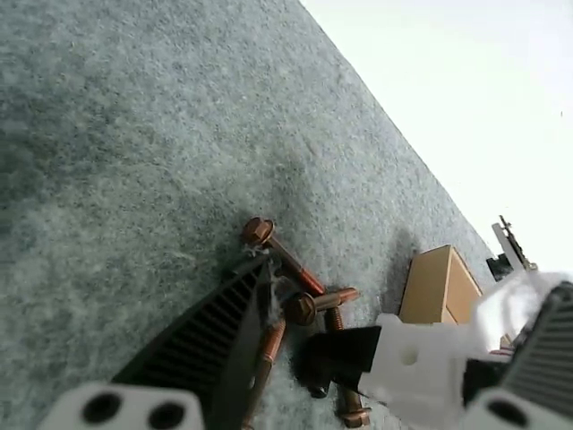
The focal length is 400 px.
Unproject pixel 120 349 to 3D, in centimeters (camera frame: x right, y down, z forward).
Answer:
(-6.7, 5.4, 16.4)

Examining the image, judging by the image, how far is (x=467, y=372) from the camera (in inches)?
6.40

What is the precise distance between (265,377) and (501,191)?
0.466m

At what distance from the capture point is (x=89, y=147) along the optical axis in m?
0.183

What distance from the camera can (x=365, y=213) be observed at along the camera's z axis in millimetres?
361

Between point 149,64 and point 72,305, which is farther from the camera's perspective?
point 149,64

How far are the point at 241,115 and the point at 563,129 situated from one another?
15.57 inches

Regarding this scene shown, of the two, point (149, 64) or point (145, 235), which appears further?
point (149, 64)

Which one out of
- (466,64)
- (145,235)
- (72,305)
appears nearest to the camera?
(72,305)

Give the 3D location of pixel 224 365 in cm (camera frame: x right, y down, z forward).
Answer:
(-1.4, 3.4, 9.1)

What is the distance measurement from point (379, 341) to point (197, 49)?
208 mm

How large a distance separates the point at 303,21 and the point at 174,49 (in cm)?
19.0

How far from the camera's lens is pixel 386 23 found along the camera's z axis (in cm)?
40.8

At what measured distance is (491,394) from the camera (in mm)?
70

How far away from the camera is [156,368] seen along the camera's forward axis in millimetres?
86

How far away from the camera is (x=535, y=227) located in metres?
0.585

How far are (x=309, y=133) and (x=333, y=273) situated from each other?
0.117 meters

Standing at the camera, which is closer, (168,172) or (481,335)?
(481,335)

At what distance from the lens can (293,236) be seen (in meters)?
0.272

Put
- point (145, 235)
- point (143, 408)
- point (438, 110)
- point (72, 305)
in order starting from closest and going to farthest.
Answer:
point (143, 408) < point (72, 305) < point (145, 235) < point (438, 110)

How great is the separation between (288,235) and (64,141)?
143mm

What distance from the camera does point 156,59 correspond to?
23.2 centimetres

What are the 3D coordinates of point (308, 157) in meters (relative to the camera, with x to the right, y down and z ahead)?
(0.019, -0.047, 0.320)
